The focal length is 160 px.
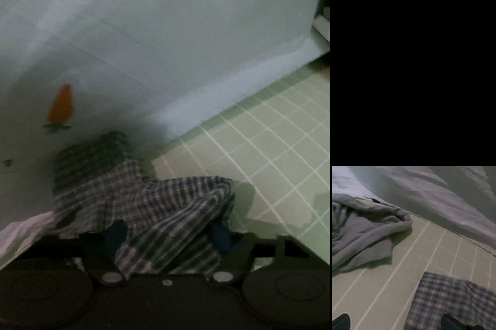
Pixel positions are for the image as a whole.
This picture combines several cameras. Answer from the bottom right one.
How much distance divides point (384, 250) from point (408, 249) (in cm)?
5.2

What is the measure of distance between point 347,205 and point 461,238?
231 millimetres

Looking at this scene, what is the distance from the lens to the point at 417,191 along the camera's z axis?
30.5cm

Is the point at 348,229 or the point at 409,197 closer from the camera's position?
the point at 348,229

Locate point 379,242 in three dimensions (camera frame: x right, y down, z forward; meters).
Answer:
(-0.050, -0.008, 0.233)

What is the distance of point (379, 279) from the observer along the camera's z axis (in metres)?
0.22

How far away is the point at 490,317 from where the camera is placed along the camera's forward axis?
0.18 meters

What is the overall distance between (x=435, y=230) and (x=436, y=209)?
4.3 cm

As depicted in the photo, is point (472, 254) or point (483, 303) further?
point (472, 254)

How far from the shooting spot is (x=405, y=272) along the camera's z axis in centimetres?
23.8

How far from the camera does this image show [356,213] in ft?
0.87

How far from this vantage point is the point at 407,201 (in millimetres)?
324

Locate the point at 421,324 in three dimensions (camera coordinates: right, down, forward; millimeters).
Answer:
(10, 88, 170)

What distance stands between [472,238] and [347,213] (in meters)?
0.25

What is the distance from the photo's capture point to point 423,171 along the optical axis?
284 millimetres

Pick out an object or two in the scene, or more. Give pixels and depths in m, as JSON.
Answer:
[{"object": "pale sheet", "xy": [417, 181], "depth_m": 0.296}, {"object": "green gridded mat", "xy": [374, 289], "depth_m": 0.207}, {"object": "plaid cloth", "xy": [438, 304], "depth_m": 0.187}]

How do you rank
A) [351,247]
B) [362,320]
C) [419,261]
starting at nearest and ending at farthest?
[362,320] < [351,247] < [419,261]

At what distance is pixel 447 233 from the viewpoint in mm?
325
